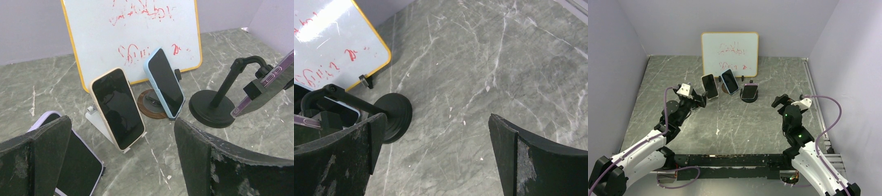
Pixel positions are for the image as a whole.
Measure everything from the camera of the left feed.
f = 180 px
I need to move sideways to line up with the cream-cased phone near 117,108, and the move is 0.015 m left.
The fingertips would come level with the blue-cased phone near 165,84 after a forward move of 0.180 m.
With the gripper as reference, the round brown stand near 147,102 sits to the right.
Ignoring sideways offset, the white stand near 95,120 is ahead of the fingertips along the gripper's pointing direction by 0.137 m.
To bring the tool in line with the black stand near 213,108, nudge it right.
The Euclidean distance from the gripper fingertips to the lilac-cased phone near 80,163 is 0.158 m.
For alignment with the blue-cased phone near 165,84, the direction of travel is right.
